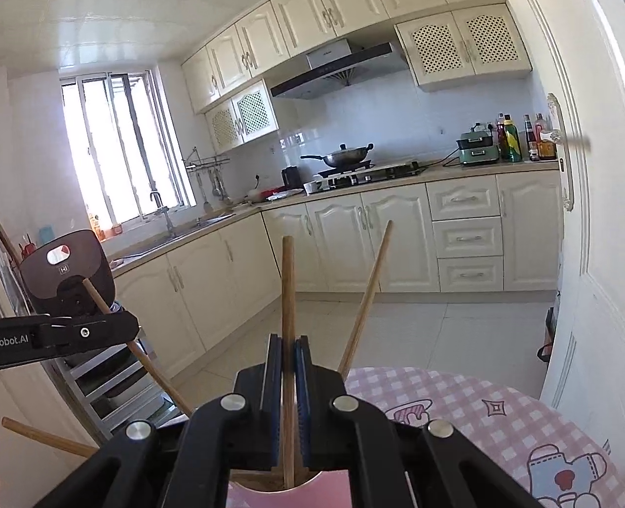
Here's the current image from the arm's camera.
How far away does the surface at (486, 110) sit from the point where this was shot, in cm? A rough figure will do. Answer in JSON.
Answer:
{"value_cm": 162}
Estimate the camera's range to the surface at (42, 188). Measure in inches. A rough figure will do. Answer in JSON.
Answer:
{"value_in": 52}
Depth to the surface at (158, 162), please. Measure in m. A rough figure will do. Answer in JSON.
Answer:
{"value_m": 2.21}
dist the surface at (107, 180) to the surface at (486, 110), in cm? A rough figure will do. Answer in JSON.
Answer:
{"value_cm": 269}
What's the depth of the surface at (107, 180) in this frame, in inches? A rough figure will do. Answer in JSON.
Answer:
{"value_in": 72}
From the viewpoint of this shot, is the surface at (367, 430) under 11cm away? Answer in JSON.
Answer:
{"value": true}
